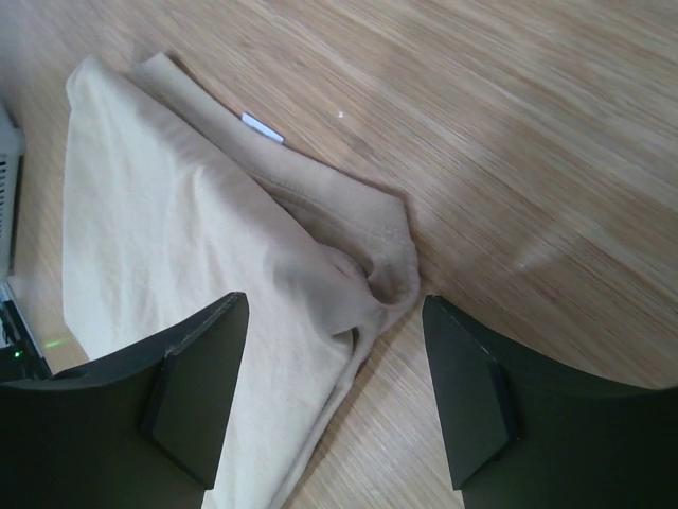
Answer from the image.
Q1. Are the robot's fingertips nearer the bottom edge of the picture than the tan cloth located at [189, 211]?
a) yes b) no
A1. a)

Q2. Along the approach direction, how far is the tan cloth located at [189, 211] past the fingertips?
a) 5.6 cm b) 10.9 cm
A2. a)

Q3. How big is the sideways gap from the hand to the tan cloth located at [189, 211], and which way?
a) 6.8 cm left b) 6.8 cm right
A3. a)

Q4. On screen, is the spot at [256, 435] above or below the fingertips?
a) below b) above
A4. a)

